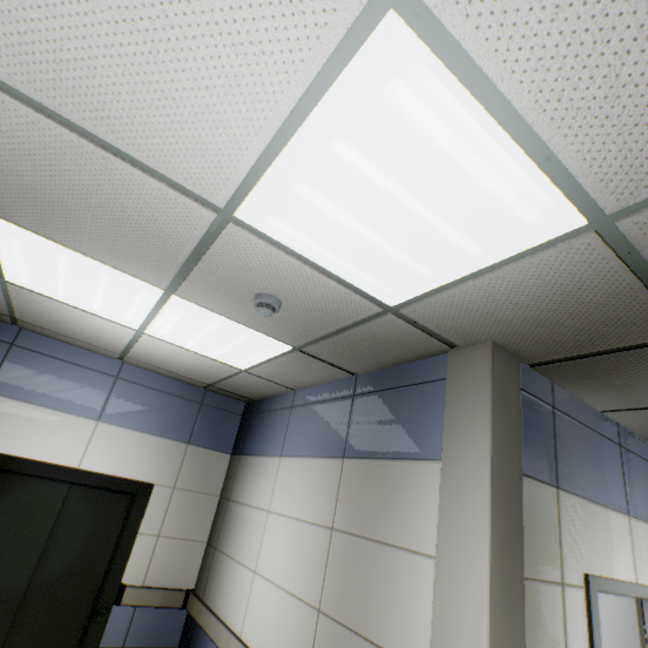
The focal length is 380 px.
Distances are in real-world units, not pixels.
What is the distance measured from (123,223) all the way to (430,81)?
4.92 feet

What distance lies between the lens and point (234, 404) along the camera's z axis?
4.83m

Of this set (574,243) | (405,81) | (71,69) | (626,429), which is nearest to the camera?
(405,81)

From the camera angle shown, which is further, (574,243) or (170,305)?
(170,305)

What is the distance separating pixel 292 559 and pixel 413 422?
59.6 inches

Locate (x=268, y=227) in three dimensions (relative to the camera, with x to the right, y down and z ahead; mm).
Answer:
(-247, -418, 1663)

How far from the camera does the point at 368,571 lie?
2222 millimetres

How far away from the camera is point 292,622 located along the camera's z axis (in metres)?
2.55

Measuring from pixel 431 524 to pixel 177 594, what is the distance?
3338 mm

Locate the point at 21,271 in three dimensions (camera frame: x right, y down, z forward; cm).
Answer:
(-207, -35, 255)

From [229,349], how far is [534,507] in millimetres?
2397

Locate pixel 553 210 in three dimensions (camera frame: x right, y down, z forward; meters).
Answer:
(0.78, -0.38, 1.32)

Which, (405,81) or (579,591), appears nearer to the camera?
(405,81)

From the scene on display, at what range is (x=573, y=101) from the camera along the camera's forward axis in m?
1.01

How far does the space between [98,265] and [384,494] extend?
7.49 ft

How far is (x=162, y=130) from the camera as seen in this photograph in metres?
1.32

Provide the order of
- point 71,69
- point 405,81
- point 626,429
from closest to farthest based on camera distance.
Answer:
point 405,81, point 71,69, point 626,429

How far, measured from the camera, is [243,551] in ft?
11.4

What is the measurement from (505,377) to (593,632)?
4.78 feet

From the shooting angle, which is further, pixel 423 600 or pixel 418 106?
pixel 423 600

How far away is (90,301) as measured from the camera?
2.78 m

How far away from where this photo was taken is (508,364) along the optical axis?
7.32 ft

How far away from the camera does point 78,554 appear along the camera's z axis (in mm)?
3579
